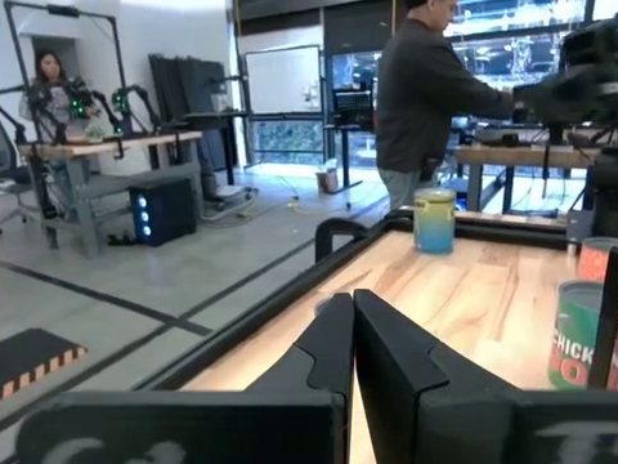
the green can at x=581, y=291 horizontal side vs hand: right
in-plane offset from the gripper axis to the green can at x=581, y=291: right: 22.6 centimetres and down: 11.5 centimetres
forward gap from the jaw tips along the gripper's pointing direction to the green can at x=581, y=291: 23.0 centimetres
